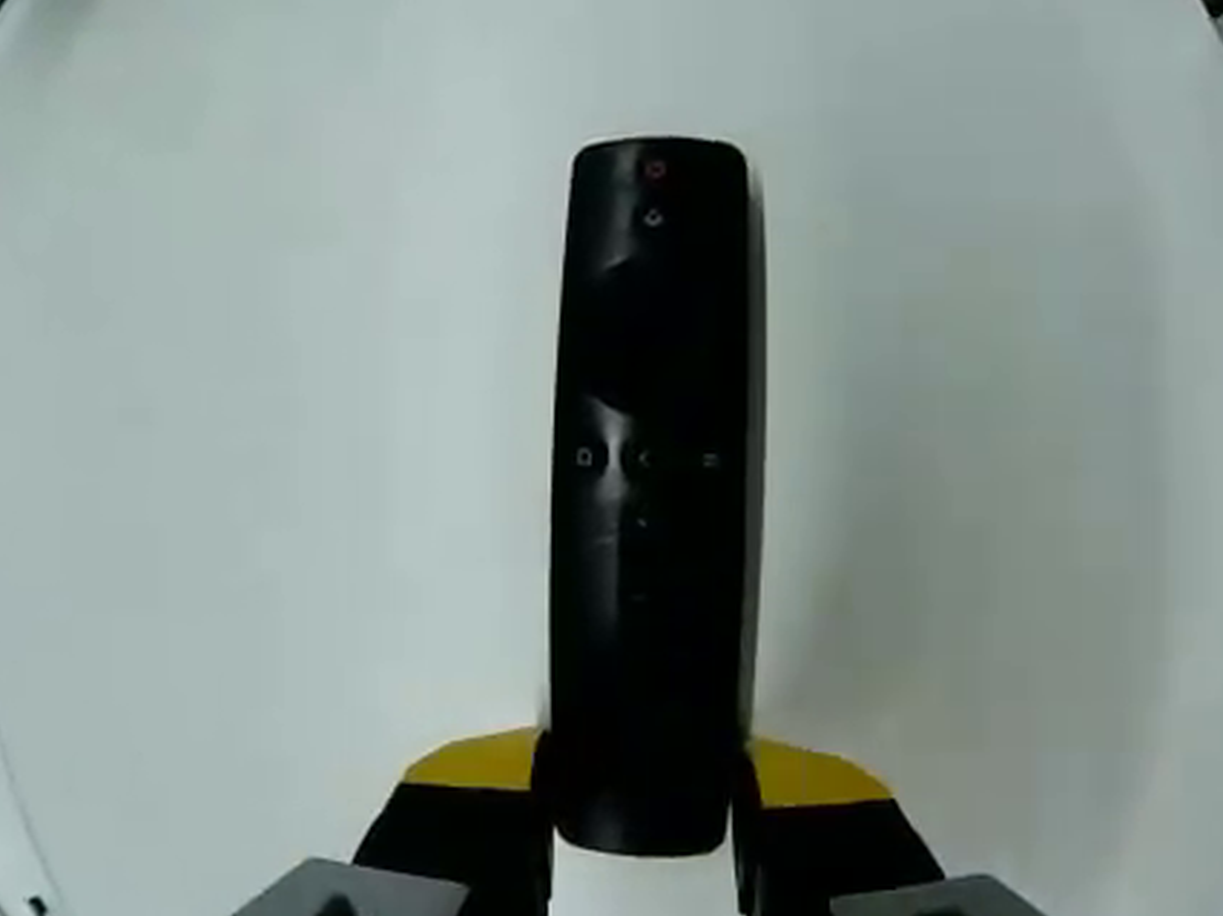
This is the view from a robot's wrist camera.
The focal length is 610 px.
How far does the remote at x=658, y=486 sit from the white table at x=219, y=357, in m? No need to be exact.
approx 0.13 m

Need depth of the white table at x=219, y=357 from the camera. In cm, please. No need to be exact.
Depth: 13 cm.

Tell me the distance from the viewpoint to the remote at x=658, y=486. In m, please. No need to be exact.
0.11 m or so.

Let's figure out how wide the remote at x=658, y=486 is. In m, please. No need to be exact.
Best guess: 0.04 m.

